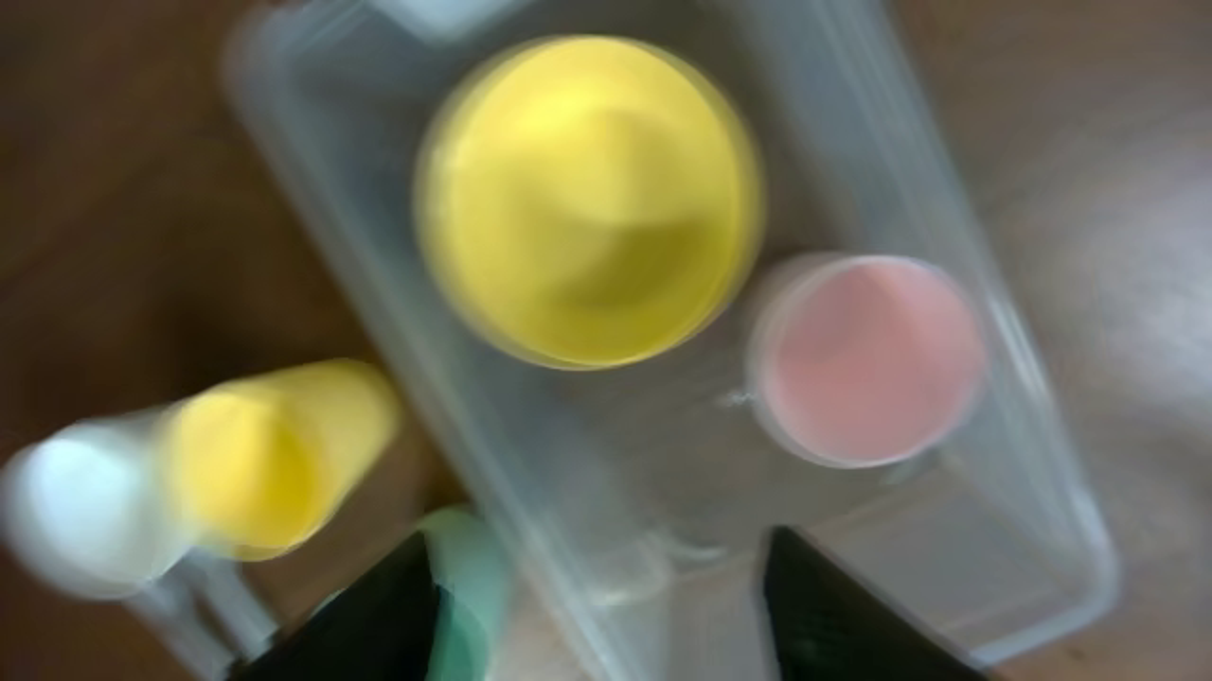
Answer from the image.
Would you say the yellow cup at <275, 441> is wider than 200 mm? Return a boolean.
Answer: False
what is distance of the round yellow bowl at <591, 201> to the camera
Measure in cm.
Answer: 27.2 cm
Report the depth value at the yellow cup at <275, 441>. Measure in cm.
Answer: 26.1 cm
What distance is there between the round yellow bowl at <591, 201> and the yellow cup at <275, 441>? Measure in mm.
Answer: 171 mm
